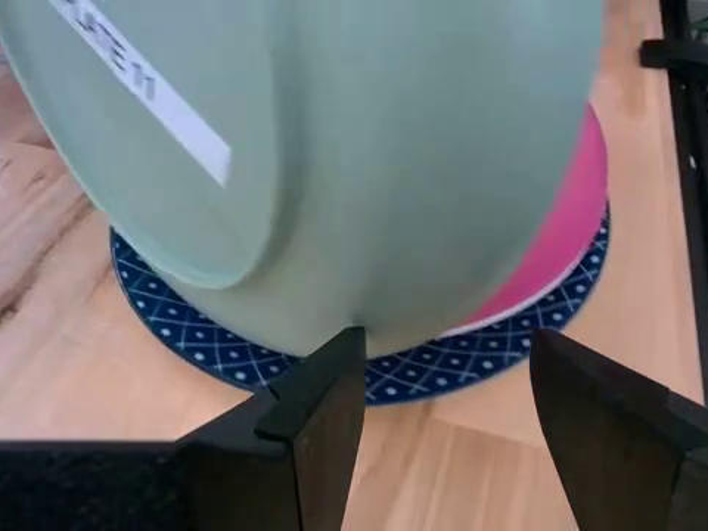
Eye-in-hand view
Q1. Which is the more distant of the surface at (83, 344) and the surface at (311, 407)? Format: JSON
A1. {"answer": "surface at (83, 344)"}

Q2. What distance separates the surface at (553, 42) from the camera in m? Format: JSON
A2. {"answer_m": 0.077}

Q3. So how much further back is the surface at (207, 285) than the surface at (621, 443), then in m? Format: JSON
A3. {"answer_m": 0.072}

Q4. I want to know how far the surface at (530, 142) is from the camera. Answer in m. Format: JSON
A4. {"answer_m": 0.086}

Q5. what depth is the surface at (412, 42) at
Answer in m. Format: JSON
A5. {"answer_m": 0.072}

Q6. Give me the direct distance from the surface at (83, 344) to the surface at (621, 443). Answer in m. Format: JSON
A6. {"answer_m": 0.200}

